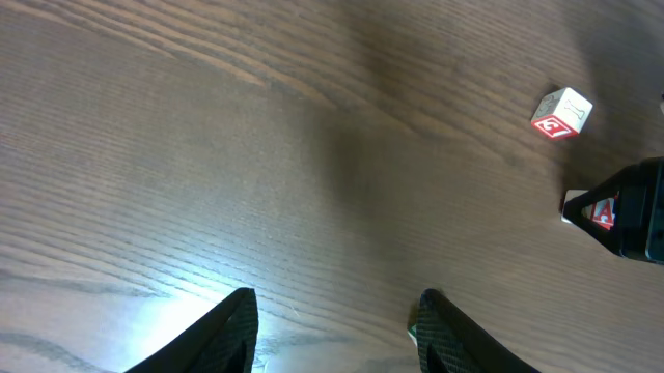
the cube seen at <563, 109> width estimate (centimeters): 4.2
